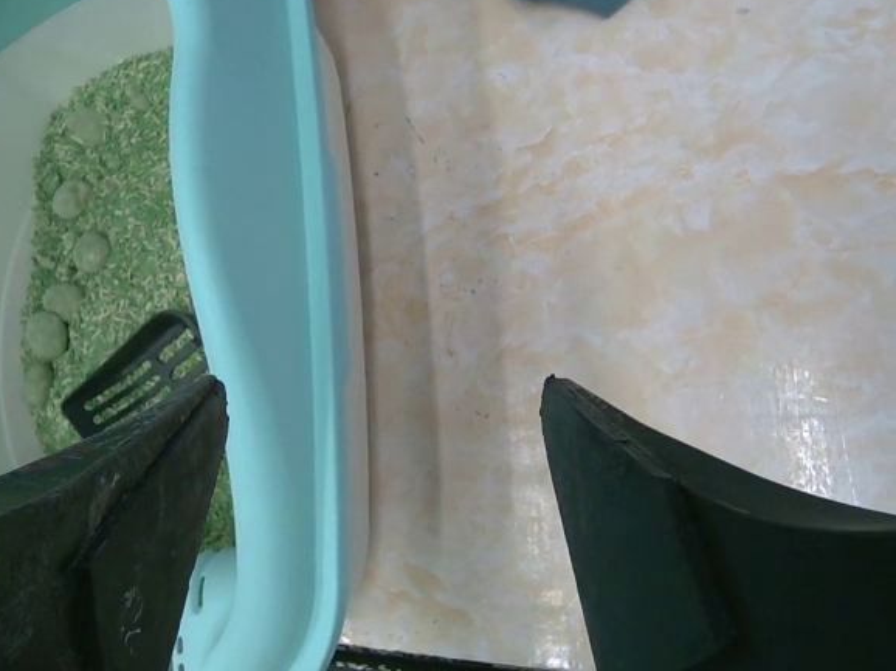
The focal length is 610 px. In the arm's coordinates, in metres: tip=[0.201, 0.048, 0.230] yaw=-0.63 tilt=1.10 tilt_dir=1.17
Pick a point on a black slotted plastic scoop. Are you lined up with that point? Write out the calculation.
Black slotted plastic scoop: at (160, 360)
Where the gripper would land if lowered straight down: (549, 404)
Error right in the image ~ -0.271 m
Error up in the image ~ 0.031 m
Image right, in the arm's axes = (cos(yaw), sin(yaw)) = (cos(-0.63), sin(-0.63)) = (0.808, -0.589)
Image up, in the arm's axes = (-sin(yaw), cos(yaw)) = (0.589, 0.808)
Move = error right * image right + error up * image up = -0.271 * (0.808, -0.589) + 0.031 * (0.589, 0.808) = (-0.201, 0.185) m
Goal = tip + move = (0.201, 0.048) + (-0.201, 0.185) = (0.000, 0.233) m
Length of the move = sqrt((-0.201)**2 + 0.185**2) = 0.273 m
Lined up (within 0.02 m)? 0.273 >= 0.02, so no
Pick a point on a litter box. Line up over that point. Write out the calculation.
Litter box: at (50, 5)
Where the gripper would land if lowered straight down: (549, 404)
Error right in the image ~ -0.314 m
Error up in the image ~ 0.272 m
Image right, in the arm's axes = (cos(yaw), sin(yaw)) = (cos(-0.63), sin(-0.63)) = (0.808, -0.589)
Image up, in the arm's axes = (-sin(yaw), cos(yaw)) = (0.589, 0.808)
Move = error right * image right + error up * image up = -0.314 * (0.808, -0.589) + 0.272 * (0.589, 0.808) = (-0.094, 0.405) m
Goal = tip + move = (0.201, 0.048) + (-0.094, 0.405) = (0.107, 0.453) m
Length of the move = sqrt((-0.094)**2 + 0.405**2) = 0.416 m
Lined up to begin with (within 0.02 m)? 0.416 >= 0.02, so no
